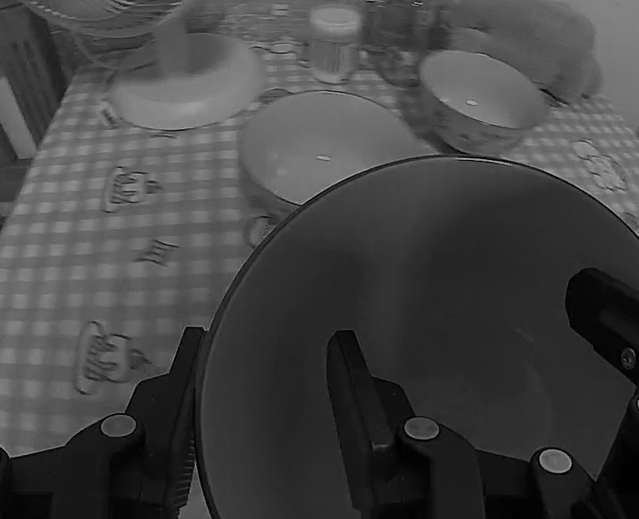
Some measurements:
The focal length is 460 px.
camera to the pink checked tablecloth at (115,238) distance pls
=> 34 cm
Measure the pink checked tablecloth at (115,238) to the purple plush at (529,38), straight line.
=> 49 cm
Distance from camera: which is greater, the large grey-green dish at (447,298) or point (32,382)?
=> point (32,382)
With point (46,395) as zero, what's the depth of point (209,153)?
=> 14 cm
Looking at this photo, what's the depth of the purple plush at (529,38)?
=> 45 cm
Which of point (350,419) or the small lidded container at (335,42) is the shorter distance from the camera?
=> point (350,419)
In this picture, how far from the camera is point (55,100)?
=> 51 cm
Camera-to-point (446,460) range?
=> 7 cm
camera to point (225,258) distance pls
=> 34 cm
